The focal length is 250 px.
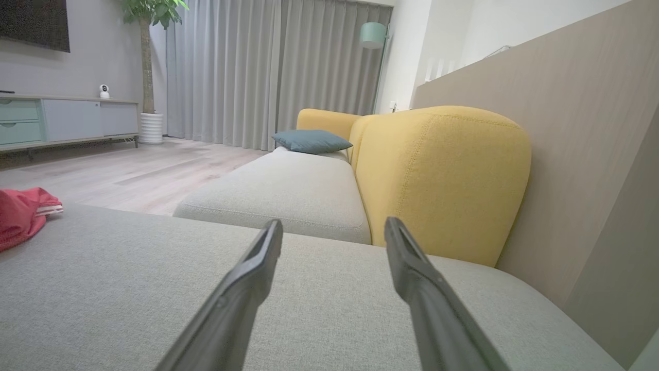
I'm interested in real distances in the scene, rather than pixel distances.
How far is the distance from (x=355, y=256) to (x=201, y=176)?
2.028m

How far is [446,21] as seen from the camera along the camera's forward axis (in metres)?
1.623

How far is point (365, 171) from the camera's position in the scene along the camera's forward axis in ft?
3.681

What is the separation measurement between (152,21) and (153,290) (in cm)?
381.0

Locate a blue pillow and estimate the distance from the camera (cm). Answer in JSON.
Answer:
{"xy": [311, 141], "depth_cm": 177.6}

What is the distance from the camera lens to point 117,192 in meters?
1.529

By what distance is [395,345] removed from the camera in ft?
0.906

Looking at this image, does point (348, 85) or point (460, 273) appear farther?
point (348, 85)

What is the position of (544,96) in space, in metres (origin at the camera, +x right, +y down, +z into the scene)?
(0.516, -0.264, 0.591)

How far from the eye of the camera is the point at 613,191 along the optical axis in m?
0.409

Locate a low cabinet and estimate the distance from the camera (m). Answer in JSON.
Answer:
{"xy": [67, 121], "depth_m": 1.988}

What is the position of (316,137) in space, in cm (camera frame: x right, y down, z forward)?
(-9.6, -50.3, 185.5)

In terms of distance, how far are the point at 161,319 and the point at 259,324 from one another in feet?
0.335

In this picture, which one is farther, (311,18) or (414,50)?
(311,18)

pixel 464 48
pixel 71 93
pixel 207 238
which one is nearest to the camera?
pixel 207 238

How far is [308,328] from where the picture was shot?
0.919ft

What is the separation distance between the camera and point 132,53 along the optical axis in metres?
2.894

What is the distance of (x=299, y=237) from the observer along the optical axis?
51.1 cm

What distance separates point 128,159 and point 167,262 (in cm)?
257.6
